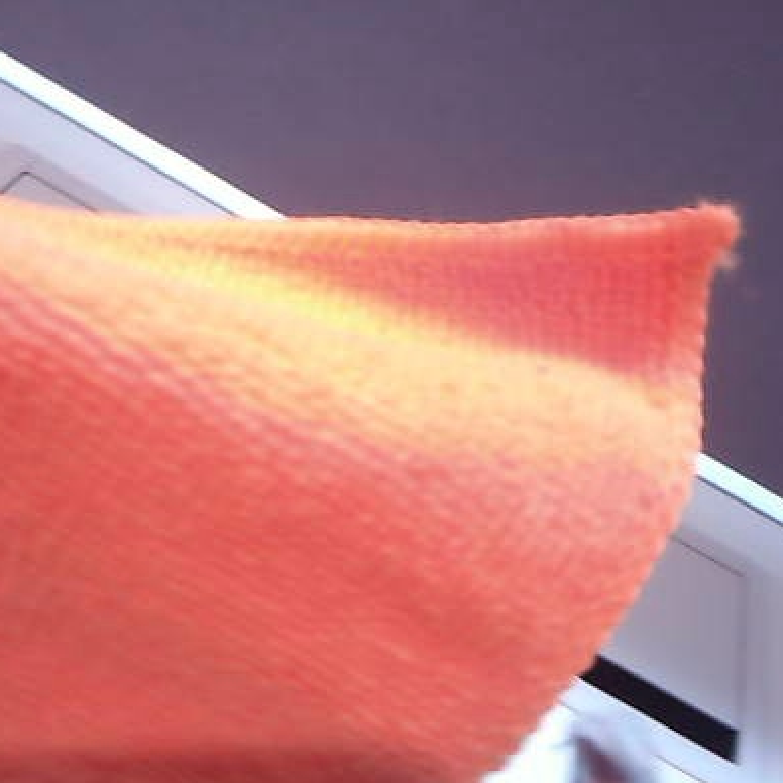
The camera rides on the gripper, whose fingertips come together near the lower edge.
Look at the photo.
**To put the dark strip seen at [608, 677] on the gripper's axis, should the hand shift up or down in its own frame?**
Move the gripper down.

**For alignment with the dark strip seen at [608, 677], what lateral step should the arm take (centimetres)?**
Probably 11.8cm right.

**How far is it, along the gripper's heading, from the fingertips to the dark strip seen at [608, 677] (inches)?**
7.6in in the pointing direction.

